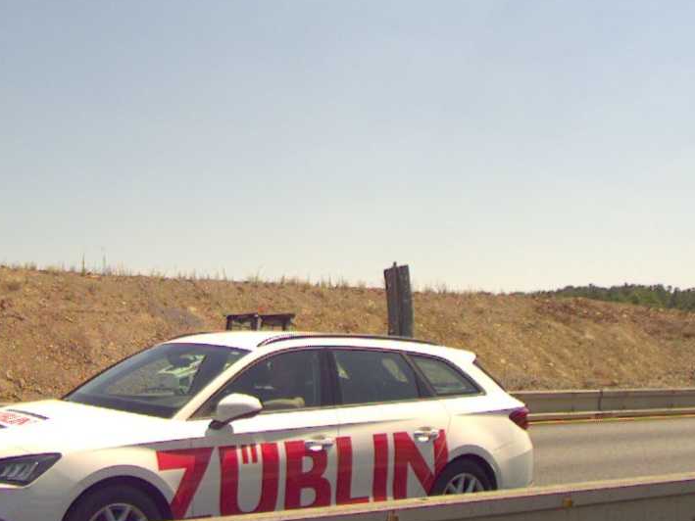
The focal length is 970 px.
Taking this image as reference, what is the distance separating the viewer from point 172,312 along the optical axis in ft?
149

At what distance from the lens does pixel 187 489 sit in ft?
17.6

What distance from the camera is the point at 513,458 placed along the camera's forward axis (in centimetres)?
716

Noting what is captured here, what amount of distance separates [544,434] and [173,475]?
3.19 meters

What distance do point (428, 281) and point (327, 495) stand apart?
56.5 m

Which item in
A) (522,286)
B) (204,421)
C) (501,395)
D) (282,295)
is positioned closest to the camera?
(204,421)

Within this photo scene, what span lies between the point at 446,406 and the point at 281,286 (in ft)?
152

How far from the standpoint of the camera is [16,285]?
1635 inches

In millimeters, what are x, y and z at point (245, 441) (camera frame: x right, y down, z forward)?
(-594, 1008, 5581)

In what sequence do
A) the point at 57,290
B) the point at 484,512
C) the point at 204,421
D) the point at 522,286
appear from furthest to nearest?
the point at 522,286 > the point at 57,290 > the point at 484,512 > the point at 204,421

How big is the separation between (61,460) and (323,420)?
5.44 ft

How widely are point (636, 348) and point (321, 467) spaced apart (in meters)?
62.4

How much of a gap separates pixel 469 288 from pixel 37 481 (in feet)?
194

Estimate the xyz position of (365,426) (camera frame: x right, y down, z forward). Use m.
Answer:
(0.09, 1.01, 6.21)

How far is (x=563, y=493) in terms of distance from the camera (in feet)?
21.4

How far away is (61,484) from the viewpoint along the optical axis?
5159 millimetres

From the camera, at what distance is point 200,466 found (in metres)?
5.39

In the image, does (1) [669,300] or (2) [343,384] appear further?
(1) [669,300]

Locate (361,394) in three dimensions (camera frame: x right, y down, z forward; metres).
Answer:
(0.07, 0.84, 6.44)

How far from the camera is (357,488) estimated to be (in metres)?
6.20

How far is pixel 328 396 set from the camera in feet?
19.4

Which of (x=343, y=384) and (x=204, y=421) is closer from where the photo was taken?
(x=204, y=421)

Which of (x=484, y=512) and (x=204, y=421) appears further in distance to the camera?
(x=484, y=512)
